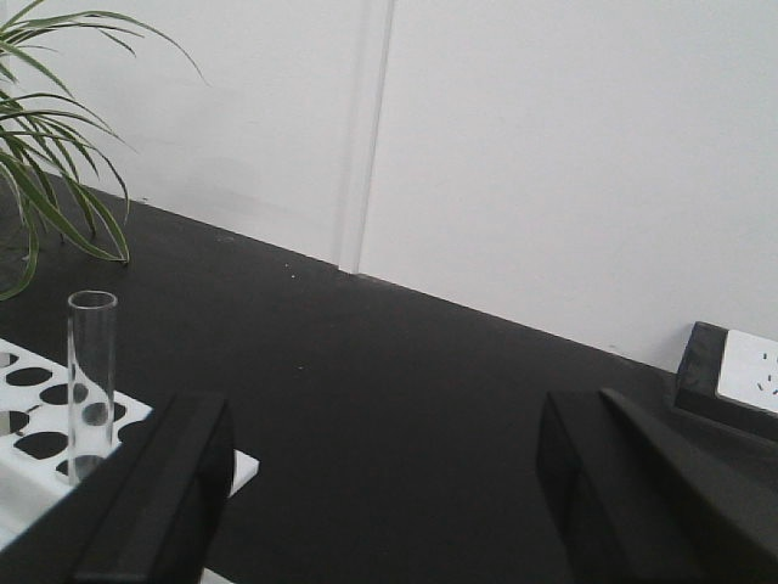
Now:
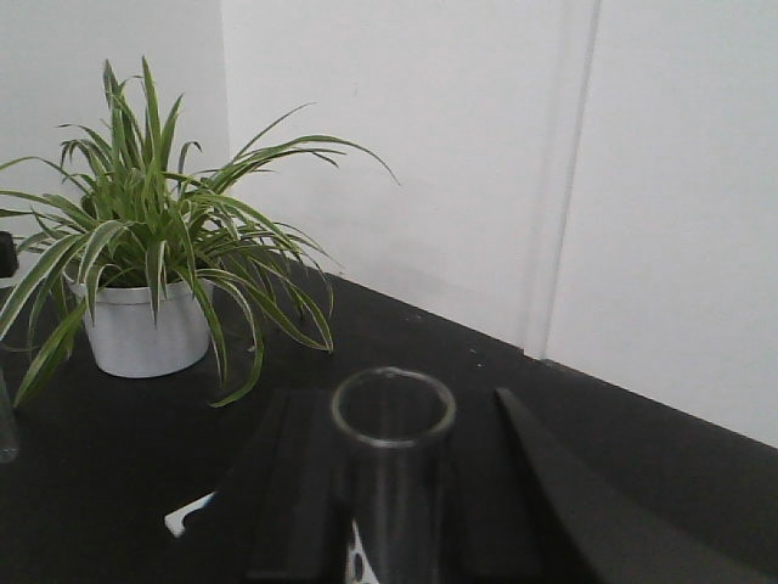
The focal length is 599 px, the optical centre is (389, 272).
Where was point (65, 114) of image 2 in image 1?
out of view
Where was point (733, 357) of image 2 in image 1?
[522, 255]
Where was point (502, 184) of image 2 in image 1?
[318, 93]
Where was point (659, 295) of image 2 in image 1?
[461, 200]
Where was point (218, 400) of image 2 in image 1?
out of view
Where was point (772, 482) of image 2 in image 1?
[553, 360]
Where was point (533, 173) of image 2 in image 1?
[347, 81]
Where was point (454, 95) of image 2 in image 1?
out of view
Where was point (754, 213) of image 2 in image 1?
[541, 116]
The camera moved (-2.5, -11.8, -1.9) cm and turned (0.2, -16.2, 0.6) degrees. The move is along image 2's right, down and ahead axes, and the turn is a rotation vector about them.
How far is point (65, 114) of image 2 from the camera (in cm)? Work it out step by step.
Same point in image 1: out of view, so can't triangulate
Estimated depth ≈ 100.5 cm
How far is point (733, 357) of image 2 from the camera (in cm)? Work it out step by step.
Same point in image 1: (522, 255)
Lens distortion: small
With the camera's turn undone = (522, 255) rotated by (-0.2, 16.2, -0.6) degrees = (717, 253)
Parallax in y = 253 - 357 = -104 px
Pixels from centre = 253 - 272 = -19 px
Depth = (focal length · move down - pixels from centre · move ahead) / parallax = (599 · (-11.8) - (-19) · (-1.9)) / (-104) = (-7068.2 - 36.1) / (-104) = -7104.3 / (-104) = 68.3 cm
